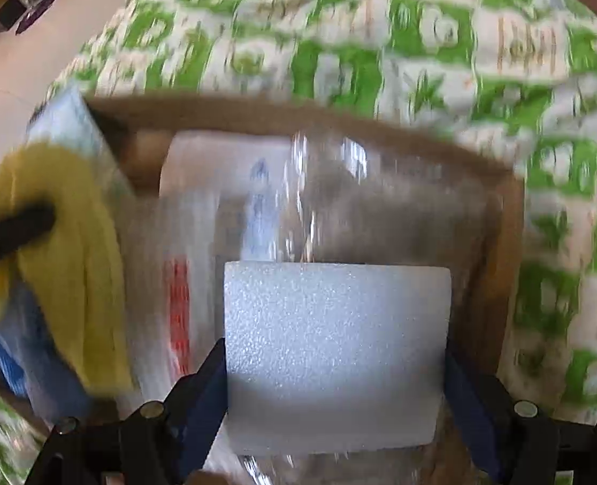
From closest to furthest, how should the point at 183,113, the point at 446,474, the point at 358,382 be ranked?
the point at 358,382 → the point at 446,474 → the point at 183,113

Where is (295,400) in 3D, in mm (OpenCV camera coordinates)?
(-2, 48, 91)

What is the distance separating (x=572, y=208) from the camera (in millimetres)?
122

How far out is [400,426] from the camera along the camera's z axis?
90 millimetres

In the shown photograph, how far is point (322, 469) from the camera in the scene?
0.120 meters

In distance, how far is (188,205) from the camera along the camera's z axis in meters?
0.142

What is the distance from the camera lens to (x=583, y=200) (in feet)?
0.387

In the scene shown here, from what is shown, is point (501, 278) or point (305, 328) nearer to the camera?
point (305, 328)

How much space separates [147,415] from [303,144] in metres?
0.121

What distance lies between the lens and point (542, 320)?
0.125 meters

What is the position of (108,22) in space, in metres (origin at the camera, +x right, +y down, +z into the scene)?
(-0.168, -0.184, 0.194)

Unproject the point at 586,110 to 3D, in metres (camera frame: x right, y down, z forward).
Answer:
(0.143, -0.070, 0.106)

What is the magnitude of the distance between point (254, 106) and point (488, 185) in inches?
4.75

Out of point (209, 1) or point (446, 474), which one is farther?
point (209, 1)

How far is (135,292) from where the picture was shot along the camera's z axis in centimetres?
14.2

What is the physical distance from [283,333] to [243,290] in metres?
0.018

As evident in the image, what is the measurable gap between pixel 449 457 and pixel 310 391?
0.091m

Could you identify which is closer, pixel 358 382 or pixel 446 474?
pixel 358 382

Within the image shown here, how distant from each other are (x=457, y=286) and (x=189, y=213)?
127 mm

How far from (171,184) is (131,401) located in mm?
112

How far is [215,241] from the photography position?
5.39 inches

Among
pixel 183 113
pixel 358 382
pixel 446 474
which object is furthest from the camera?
pixel 183 113

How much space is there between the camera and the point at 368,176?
5.47 inches
